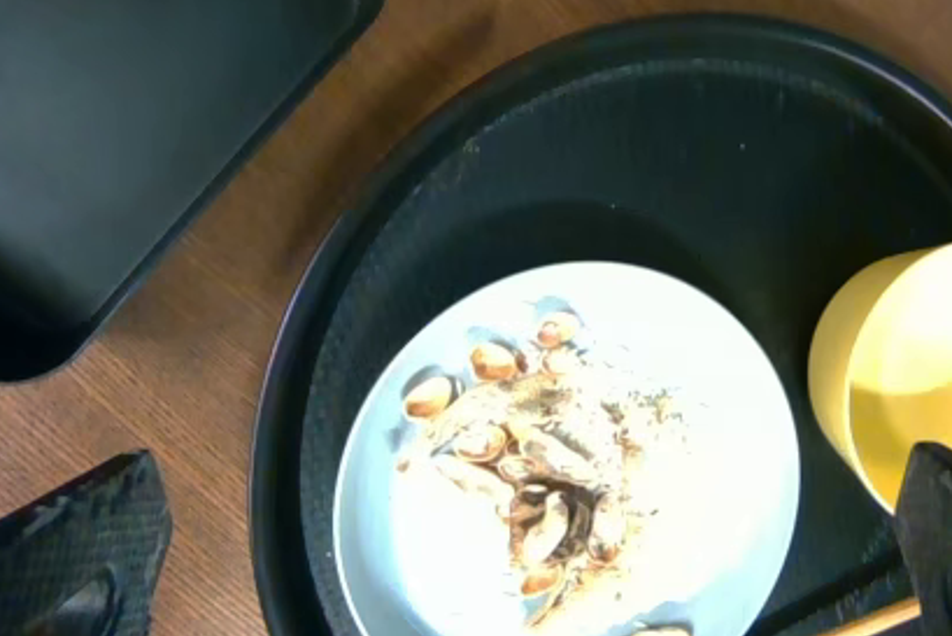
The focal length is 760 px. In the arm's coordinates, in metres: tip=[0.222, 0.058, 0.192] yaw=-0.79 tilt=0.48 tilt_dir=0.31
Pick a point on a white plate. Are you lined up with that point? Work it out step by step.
White plate: pixel (664, 334)
Spot straight below the gripper: (414, 292)
Offset right in the picture ≈ 0.101 m
Offset up in the picture ≈ -0.019 m
Picture right, in the arm's axes = (cos(yaw), sin(yaw)) = (cos(-0.79), sin(-0.79)) = (0.704, -0.710)
Picture up, in the arm's axes = (-sin(yaw), cos(yaw)) = (0.710, 0.704)
Move = offset right × picture right + offset up × picture up = 0.101 × (0.704, -0.710) + (-0.019) × (0.710, 0.704) = (0.058, -0.085) m
Target = tip + move = (0.222, 0.058) + (0.058, -0.085) = (0.280, -0.027) m
Length of the move = √(0.058² + (-0.085)²) = 0.103 m
Lined up (within 0.02 m)? 0.103 ≥ 0.02, so no
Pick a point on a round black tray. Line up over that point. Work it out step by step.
Round black tray: pixel (706, 147)
Spot straight below the gripper: (414, 292)
Offset right in the picture ≈ 0.121 m
Offset up in the picture ≈ 0.059 m
Picture right, in the arm's axes = (cos(yaw), sin(yaw)) = (cos(-0.79), sin(-0.79)) = (0.704, -0.710)
Picture up, in the arm's axes = (-sin(yaw), cos(yaw)) = (0.710, 0.704)
Move = offset right × picture right + offset up × picture up = 0.121 × (0.704, -0.710) + 0.059 × (0.710, 0.704) = (0.127, -0.044) m
Target = tip + move = (0.222, 0.058) + (0.127, -0.044) = (0.349, 0.014) m
Length of the move = √(0.127² + (-0.044)²) = 0.134 m
Lined up before the move (within 0.02 m)? 0.134 ≥ 0.02, so no
